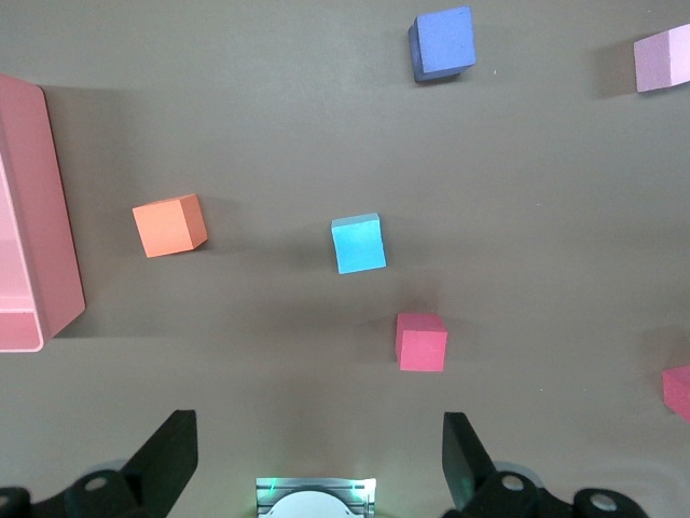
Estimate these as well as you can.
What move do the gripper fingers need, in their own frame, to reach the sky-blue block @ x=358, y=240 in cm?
right by 2.2 centimeters, up by 6.0 centimeters, forward by 34.8 centimeters
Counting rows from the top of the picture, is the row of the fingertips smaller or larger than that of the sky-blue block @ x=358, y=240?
larger
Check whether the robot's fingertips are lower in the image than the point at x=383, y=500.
no
